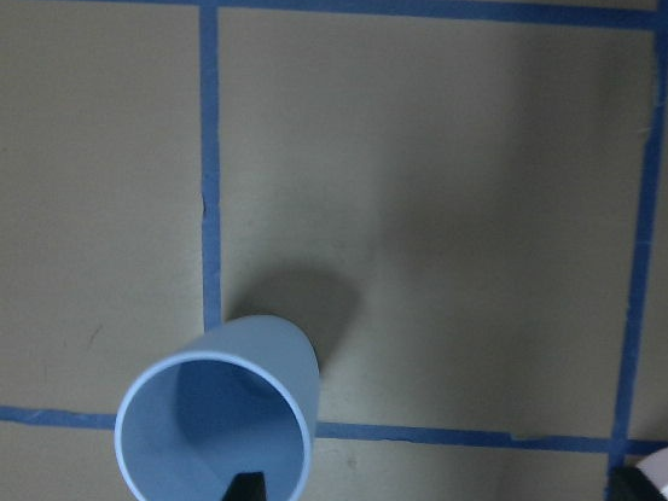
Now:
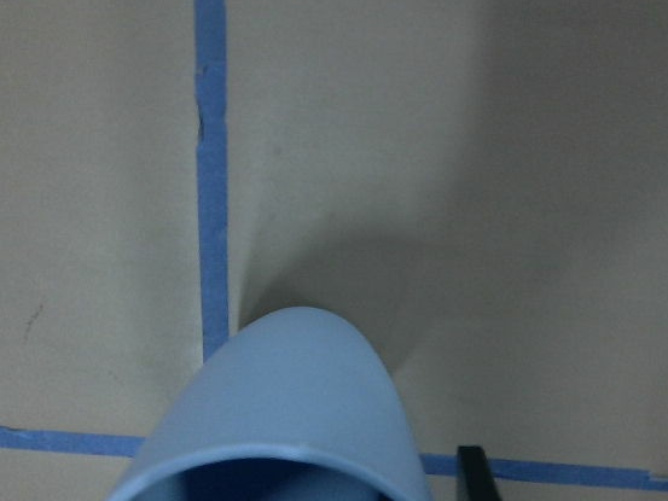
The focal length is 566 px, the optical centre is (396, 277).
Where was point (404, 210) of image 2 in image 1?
[328, 256]
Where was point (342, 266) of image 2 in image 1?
[292, 292]
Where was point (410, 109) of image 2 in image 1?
[328, 195]
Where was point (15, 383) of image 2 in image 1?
[79, 379]
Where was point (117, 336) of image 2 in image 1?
[149, 344]
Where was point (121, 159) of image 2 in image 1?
[156, 230]
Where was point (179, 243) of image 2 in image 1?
[190, 281]
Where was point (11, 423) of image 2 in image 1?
[74, 408]
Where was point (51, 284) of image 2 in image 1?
[108, 310]
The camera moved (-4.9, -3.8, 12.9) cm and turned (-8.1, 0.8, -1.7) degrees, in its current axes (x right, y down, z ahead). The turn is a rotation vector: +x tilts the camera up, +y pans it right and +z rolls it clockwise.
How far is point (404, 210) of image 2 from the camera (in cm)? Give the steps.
In image 1: (328, 256)
Lens distortion: small
Without the rotation = (328, 256) rotated by (8.1, -0.8, 1.7) degrees = (321, 173)
Shift in x = 321 − 404 = -83 px
Pixels from centre = 321 − 396 = -75 px
Depth = (focal length × move right − pixels from centre × move ahead) ÷ shift = (566 × (-4.9) − (-75) × 12.9) ÷ (-83) = (-2773.4 − (-967.5)) ÷ (-83) = -1805.9 ÷ (-83) = 21.8 cm
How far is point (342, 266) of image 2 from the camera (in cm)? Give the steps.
In image 1: (292, 292)
Lens distortion: small
Without the rotation = (292, 292) rotated by (8.1, -0.8, 1.7) degrees = (284, 208)
Shift in x = 284 − 342 = -58 px
Pixels from centre = 284 − 396 = -112 px
Depth = (focal length × move right − pixels from centre × move ahead) ÷ shift = (566 × (-4.9) − (-112) × 12.9) ÷ (-58) = (-2773.4 − (-1444.8)) ÷ (-58) = -1328.6 ÷ (-58) = 22.9 cm
